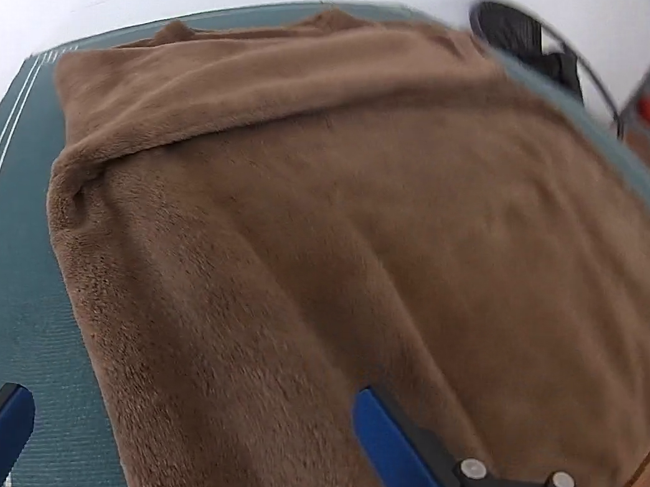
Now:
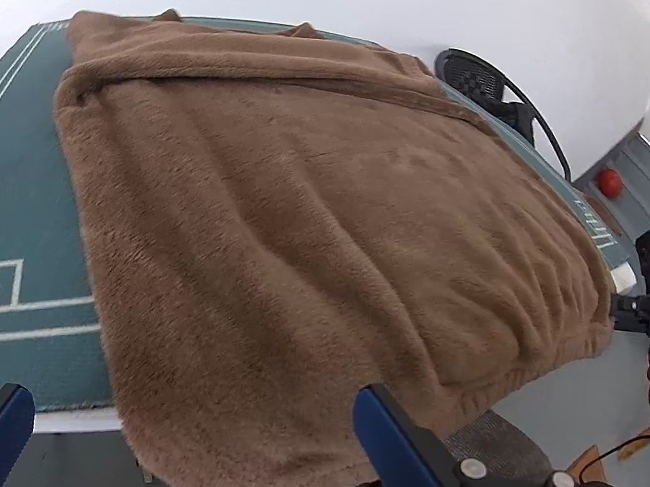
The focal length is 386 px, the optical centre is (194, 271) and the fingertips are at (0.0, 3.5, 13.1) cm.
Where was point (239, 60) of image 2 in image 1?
[273, 97]
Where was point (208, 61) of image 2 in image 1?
[234, 107]
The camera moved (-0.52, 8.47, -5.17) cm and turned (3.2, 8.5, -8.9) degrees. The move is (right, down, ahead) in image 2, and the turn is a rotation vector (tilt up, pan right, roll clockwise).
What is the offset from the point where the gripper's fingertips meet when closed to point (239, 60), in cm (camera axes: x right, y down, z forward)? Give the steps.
Same point in image 1: (273, 97)
Lens distortion: too large to triangulate
Depth by eye ~ 28.6 cm
Right of the camera ~ 3.7 cm
Down from the camera ~ -17.7 cm
Offset = (right, down, depth) - fingertips = (3.7, -17.7, 28.6) - (0.0, 3.5, 13.1) = (3.7, -21.2, 15.5) cm
Between the fingers? no
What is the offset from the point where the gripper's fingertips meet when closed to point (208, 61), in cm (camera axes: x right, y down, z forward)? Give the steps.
Same point in image 1: (234, 107)
Lens distortion: too large to triangulate
Depth by eye ~ 28.0 cm
Right of the camera ~ 1.1 cm
Down from the camera ~ -17.1 cm
Offset = (right, down, depth) - fingertips = (1.1, -17.1, 28.0) - (0.0, 3.5, 13.1) = (1.1, -20.6, 14.9) cm
Between the fingers? no
